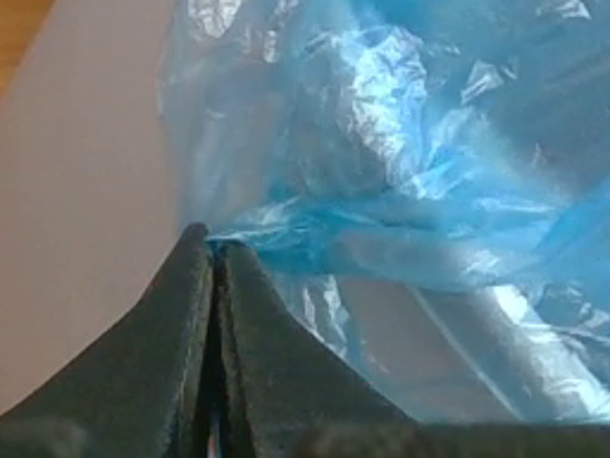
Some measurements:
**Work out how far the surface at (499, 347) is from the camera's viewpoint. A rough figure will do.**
around 15cm

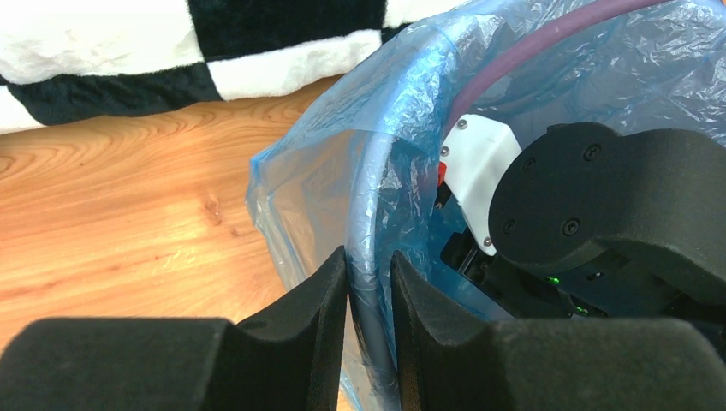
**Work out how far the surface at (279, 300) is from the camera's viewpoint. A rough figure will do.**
around 9cm

